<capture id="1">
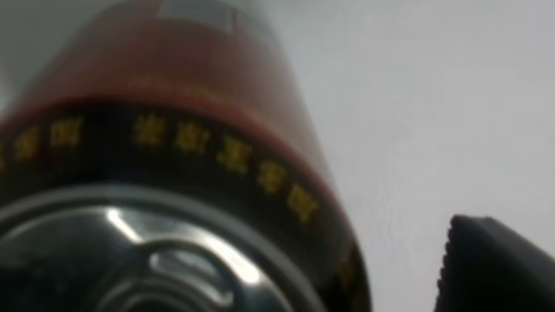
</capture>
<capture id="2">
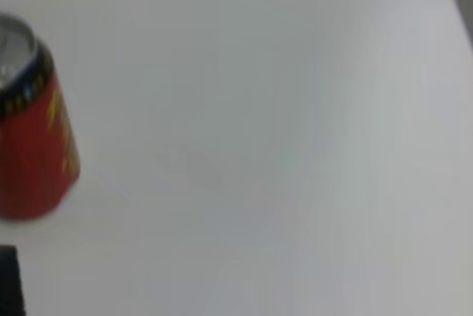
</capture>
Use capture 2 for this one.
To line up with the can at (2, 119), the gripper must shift left.
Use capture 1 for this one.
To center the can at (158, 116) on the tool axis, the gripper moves 0.2 in to the left and 1.4 in up.
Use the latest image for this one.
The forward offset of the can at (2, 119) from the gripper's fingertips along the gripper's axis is 8.6 in.
